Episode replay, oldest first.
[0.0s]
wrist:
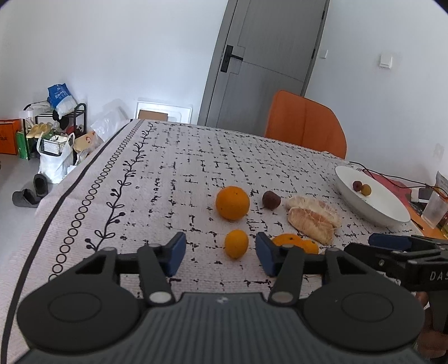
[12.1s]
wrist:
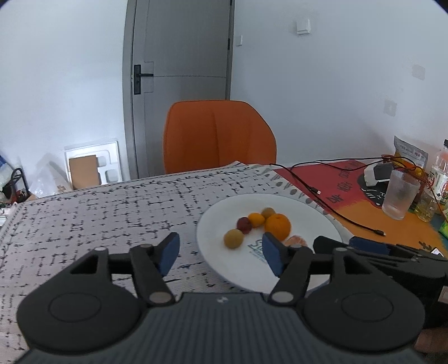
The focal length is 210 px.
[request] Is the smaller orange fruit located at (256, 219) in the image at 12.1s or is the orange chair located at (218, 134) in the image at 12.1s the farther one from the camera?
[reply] the orange chair
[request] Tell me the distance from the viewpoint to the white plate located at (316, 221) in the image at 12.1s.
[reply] 31 cm.
